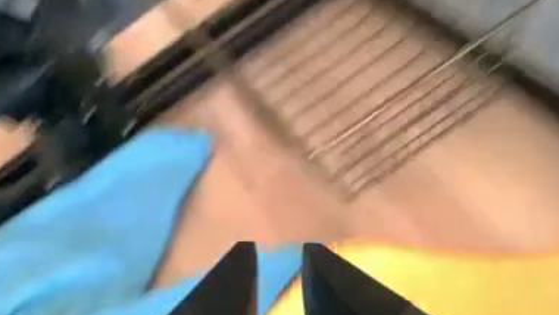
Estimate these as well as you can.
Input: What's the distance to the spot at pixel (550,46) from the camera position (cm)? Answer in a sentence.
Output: Relative to the camera, the spot at pixel (550,46) sits at a depth of 48.6 cm.
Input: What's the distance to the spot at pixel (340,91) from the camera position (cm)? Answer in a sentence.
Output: Relative to the camera, the spot at pixel (340,91) sits at a depth of 50.9 cm.
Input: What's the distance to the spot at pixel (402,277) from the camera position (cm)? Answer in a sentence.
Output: Relative to the camera, the spot at pixel (402,277) sits at a depth of 38.5 cm.
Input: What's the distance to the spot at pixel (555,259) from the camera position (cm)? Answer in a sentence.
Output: Relative to the camera, the spot at pixel (555,259) sits at a depth of 36.0 cm.
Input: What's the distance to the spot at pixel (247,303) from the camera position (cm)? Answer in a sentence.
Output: Relative to the camera, the spot at pixel (247,303) sits at a depth of 7.4 cm.
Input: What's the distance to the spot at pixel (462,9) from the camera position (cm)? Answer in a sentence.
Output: Relative to the camera, the spot at pixel (462,9) sits at a depth of 51.6 cm.
